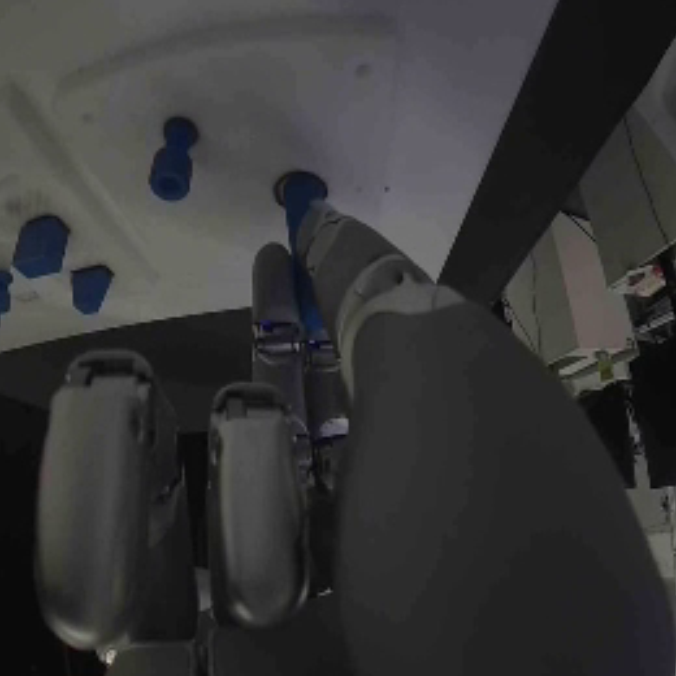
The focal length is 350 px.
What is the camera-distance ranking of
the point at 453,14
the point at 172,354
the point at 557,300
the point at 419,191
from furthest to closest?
the point at 557,300, the point at 172,354, the point at 419,191, the point at 453,14

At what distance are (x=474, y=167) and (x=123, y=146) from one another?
14.0 centimetres

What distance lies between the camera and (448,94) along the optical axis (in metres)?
0.110

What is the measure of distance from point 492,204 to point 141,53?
160mm

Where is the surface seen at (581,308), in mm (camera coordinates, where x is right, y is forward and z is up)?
(975, 1184, 118)

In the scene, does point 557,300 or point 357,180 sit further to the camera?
point 557,300

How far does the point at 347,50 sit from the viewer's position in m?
0.092

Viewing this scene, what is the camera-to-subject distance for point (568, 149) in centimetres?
12.8

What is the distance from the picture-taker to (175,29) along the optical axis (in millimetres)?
81

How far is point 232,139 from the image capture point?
114 millimetres

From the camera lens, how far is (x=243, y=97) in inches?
3.98

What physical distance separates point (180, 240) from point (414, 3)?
0.129m

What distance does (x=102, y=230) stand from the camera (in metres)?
0.141

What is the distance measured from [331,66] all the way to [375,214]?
0.071m

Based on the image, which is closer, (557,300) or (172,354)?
(172,354)

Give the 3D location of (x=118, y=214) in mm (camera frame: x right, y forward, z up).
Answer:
(-97, 136, 45)

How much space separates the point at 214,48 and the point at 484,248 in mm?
171

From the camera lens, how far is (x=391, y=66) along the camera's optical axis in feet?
0.319

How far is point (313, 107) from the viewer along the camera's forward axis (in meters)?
0.107

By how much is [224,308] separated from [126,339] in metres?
0.097

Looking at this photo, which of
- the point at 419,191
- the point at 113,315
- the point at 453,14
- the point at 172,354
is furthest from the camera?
the point at 172,354

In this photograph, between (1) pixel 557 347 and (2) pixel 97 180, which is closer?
(2) pixel 97 180

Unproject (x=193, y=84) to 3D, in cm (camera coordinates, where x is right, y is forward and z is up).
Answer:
(-4.6, 9.4, 6.2)
